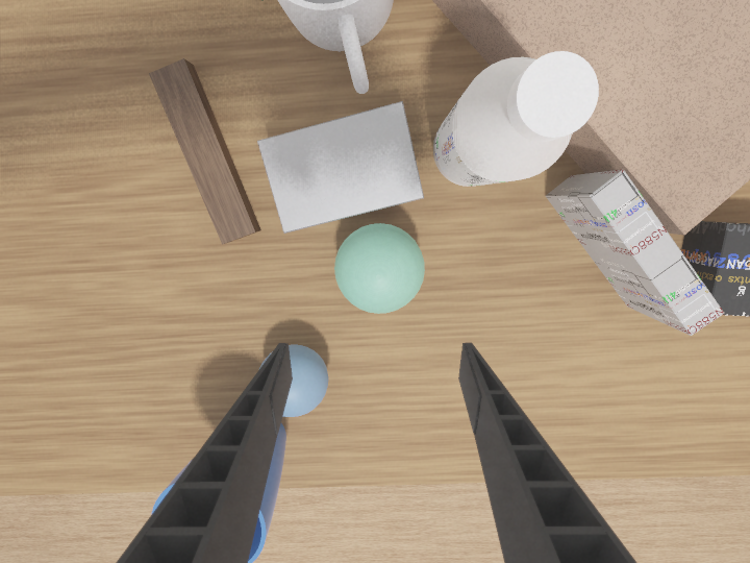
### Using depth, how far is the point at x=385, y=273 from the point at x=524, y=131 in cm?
13.4 centimeters

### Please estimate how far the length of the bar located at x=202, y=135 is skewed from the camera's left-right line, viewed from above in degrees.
70 degrees

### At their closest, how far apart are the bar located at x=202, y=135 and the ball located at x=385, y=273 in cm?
6.9 centimeters

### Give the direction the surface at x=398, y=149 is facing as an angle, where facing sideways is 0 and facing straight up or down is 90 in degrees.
90 degrees

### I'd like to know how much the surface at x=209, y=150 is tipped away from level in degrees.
0 degrees

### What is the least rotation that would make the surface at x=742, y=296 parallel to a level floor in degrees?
0 degrees

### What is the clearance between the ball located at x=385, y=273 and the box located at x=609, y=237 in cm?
10.6 centimeters

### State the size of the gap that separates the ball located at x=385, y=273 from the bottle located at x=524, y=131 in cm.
5.1 centimeters

